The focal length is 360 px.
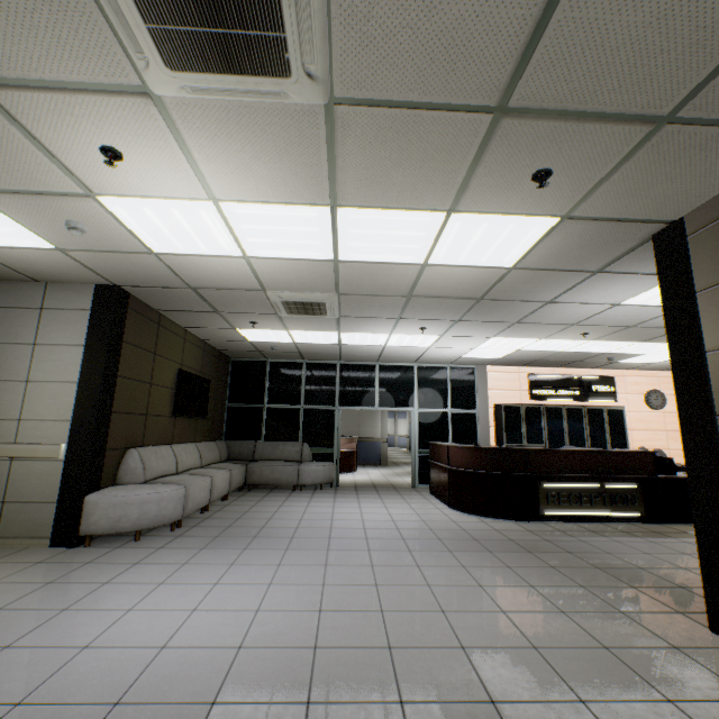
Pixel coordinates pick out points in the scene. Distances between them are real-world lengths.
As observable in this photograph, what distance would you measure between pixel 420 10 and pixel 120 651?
3.96 m

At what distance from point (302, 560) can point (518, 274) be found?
4117 mm

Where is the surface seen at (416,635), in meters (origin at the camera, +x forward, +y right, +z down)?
(2.58, 0.41, 1.98)

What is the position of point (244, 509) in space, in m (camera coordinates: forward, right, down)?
(6.43, -2.06, 2.68)

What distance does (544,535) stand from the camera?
5.23 m

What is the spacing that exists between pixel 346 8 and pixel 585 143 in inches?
66.5

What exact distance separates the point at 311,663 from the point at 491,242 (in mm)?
3694

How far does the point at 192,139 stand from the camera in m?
2.37

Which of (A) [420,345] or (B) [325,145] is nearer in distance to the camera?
(B) [325,145]

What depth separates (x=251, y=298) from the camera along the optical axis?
525 centimetres

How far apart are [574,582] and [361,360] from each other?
681cm

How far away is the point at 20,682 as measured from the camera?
6.64 ft

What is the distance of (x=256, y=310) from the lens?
580cm

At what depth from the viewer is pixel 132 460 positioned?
16.8ft

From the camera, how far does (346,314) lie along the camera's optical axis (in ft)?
19.2

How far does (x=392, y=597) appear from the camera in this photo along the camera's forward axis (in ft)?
10.4

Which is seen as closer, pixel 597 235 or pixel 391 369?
pixel 597 235

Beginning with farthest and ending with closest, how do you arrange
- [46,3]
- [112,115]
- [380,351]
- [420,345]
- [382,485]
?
[382,485] → [380,351] → [420,345] → [112,115] → [46,3]

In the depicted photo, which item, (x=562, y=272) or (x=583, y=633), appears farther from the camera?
(x=562, y=272)

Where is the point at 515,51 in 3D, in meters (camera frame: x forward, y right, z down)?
(1.78, 0.77, -1.52)

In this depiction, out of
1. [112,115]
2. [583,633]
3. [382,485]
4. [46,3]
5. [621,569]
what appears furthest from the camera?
[382,485]

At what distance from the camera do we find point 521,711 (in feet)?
6.22

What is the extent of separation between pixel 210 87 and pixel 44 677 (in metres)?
3.45
